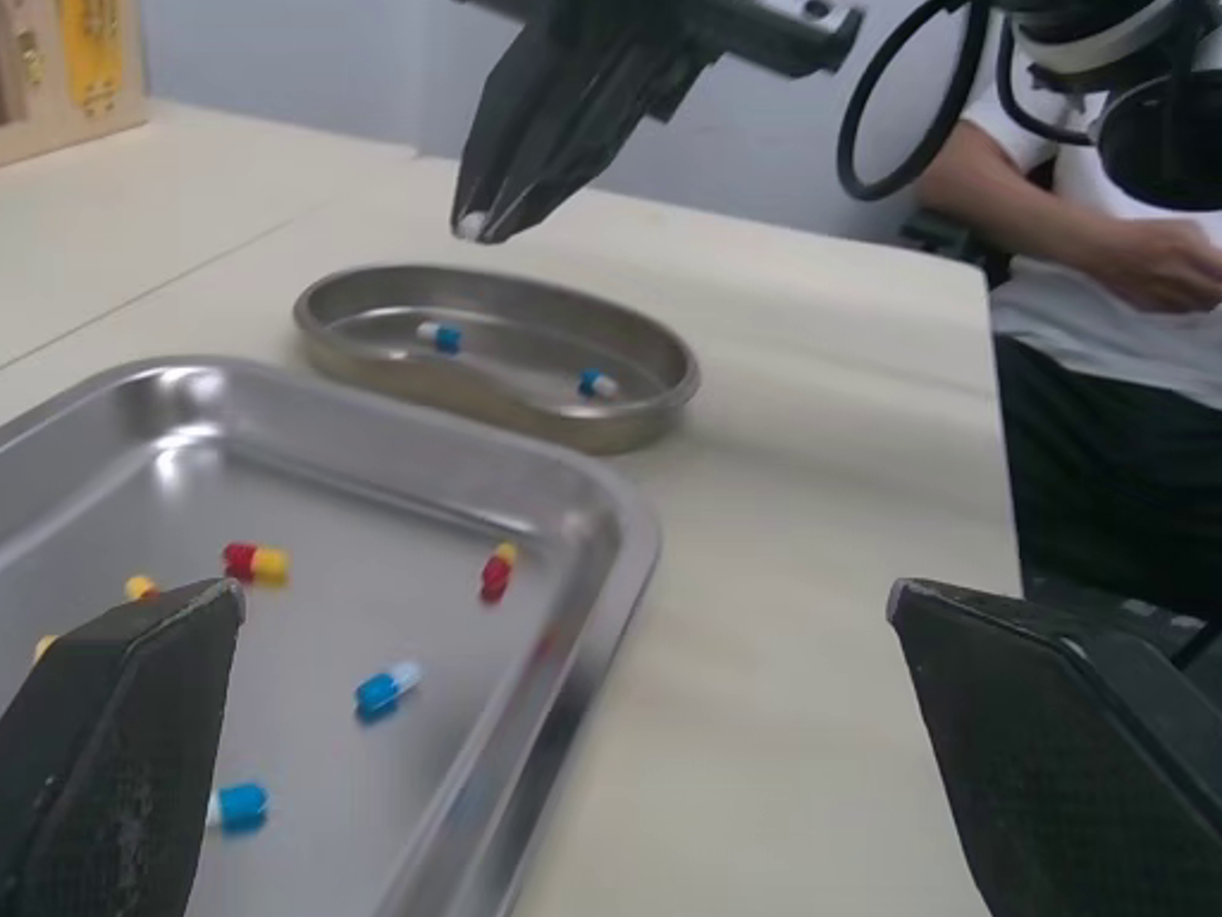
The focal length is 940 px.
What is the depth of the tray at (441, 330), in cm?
40.9
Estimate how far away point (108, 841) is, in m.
0.067
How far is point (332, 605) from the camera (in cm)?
28.3
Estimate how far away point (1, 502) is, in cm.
28.9
